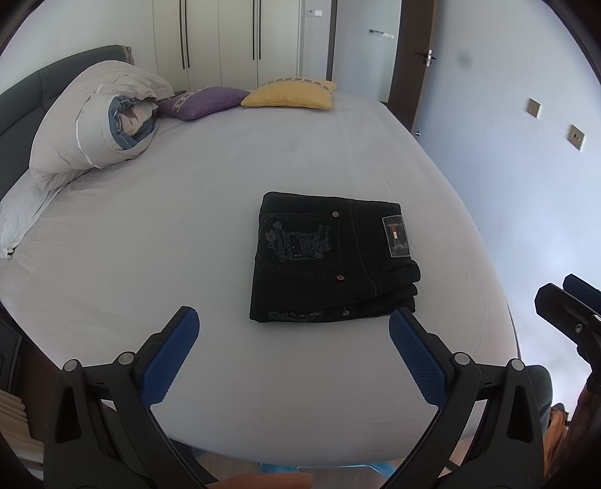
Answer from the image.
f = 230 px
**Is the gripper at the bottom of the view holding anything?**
No, its jaws are open and not holding anything.

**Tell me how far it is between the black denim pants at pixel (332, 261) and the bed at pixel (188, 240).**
roughly 10.3 in

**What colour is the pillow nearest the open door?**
It is yellow.

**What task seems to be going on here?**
Folding clothes

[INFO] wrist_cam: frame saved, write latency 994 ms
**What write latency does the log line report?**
994 ms

